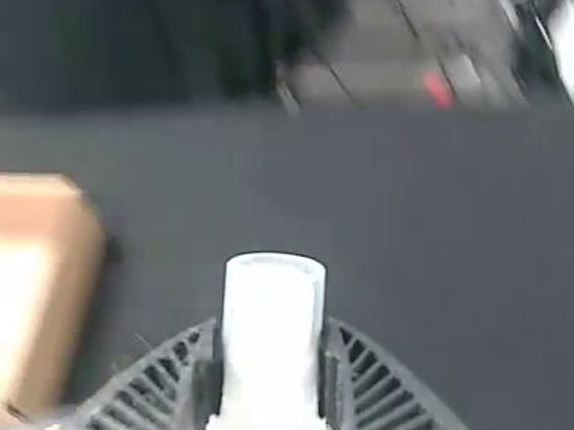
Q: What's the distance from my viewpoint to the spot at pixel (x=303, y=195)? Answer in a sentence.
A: In this image, the depth of the spot at pixel (x=303, y=195) is roughly 46.5 centimeters.
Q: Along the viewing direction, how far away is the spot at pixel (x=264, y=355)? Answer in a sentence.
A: From where the picture was taken, the spot at pixel (x=264, y=355) is about 12.6 centimeters away.
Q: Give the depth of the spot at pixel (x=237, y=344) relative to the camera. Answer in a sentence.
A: Looking through the camera, the spot at pixel (x=237, y=344) is about 12.7 centimeters away.
